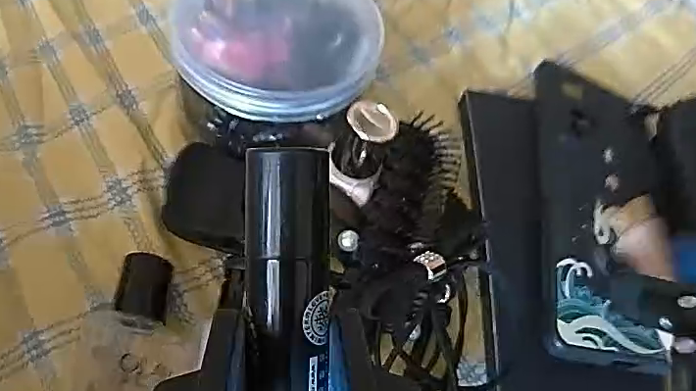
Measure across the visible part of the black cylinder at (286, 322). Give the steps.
Real size ≈ 1.5 cm
Edges: (248, 323), (328, 322)
Apparent size = √((328 − 248)² + (323 − 322)²) = 80 px
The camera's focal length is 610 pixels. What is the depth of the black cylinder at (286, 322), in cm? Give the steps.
Distance = focal length × real size ÷ apparent size = 610 × 1.5 ÷ 80 = 11.4 cm
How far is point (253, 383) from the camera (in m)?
0.113
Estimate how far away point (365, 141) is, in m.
0.208
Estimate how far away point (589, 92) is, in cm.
28.8
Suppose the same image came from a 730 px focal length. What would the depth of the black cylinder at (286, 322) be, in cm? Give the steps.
Distance = focal length × real size ÷ apparent size = 730 × 1.5 ÷ 80 = 13.7 cm
